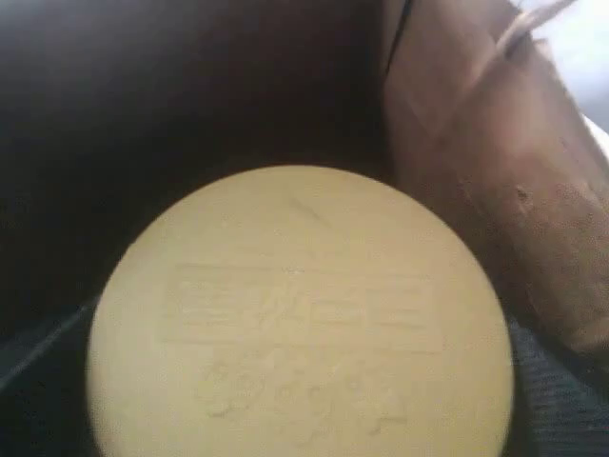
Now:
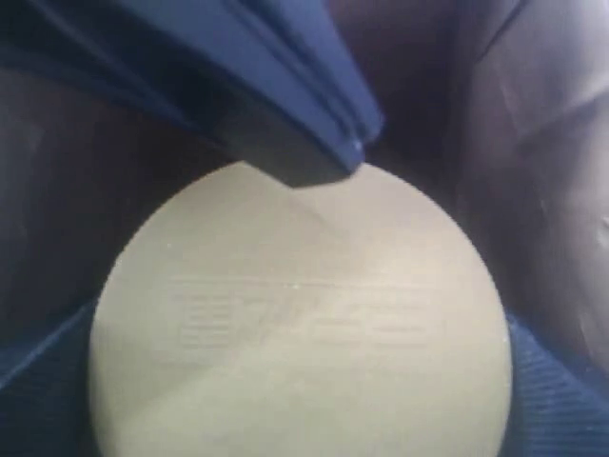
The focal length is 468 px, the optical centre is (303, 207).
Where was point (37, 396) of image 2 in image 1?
on the gripper
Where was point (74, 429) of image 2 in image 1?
on the gripper
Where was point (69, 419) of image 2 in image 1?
on the gripper
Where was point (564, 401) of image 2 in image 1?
on the gripper
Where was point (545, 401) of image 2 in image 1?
on the gripper
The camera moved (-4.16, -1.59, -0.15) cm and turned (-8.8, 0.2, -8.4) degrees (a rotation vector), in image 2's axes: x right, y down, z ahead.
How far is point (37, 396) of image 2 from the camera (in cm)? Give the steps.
Same point in image 1: it moves with the camera, so can't triangulate
Depth: about 6.4 cm
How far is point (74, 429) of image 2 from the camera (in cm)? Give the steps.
Same point in image 1: it moves with the camera, so can't triangulate
Depth: about 6.7 cm
